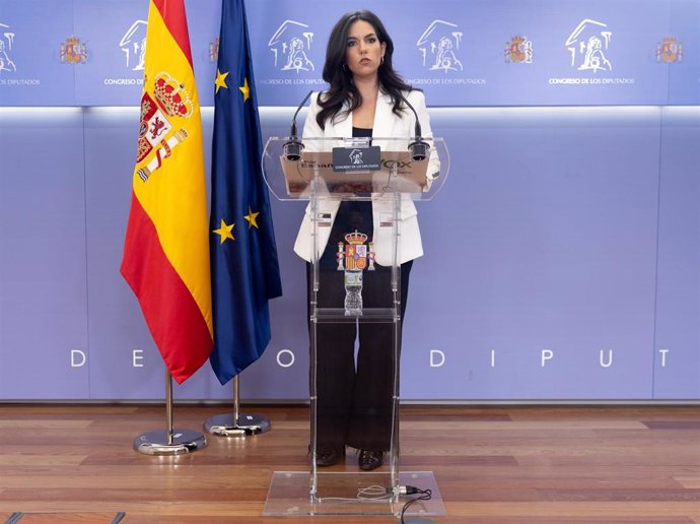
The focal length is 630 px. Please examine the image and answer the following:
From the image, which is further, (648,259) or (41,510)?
(648,259)

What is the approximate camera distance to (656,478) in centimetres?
246

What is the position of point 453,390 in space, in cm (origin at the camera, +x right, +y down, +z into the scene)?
(56, 69, 339)

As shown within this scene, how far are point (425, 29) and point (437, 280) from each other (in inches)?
51.0

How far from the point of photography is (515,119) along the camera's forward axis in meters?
3.31

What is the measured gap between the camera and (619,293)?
3.35 metres

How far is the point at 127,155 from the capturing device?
10.9 ft

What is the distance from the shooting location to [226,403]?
11.2 feet

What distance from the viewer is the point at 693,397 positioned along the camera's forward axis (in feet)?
11.1

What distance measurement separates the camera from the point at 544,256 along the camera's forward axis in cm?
335

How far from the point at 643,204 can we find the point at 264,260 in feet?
6.59

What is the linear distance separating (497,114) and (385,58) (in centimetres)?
100

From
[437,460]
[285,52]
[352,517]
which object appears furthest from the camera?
[285,52]

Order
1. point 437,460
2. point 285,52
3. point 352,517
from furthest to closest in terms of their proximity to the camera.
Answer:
point 285,52
point 437,460
point 352,517

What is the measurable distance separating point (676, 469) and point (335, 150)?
1914mm

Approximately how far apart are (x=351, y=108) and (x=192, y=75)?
77 cm

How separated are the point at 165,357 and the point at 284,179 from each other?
115 cm

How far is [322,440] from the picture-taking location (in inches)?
90.7

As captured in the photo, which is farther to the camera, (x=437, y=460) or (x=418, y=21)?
(x=418, y=21)

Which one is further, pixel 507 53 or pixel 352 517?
pixel 507 53

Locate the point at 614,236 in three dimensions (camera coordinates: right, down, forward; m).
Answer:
(1.40, -0.14, 3.34)

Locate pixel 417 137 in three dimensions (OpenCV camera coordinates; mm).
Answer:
(209, -385, 1955)

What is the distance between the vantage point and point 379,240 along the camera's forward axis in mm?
2154
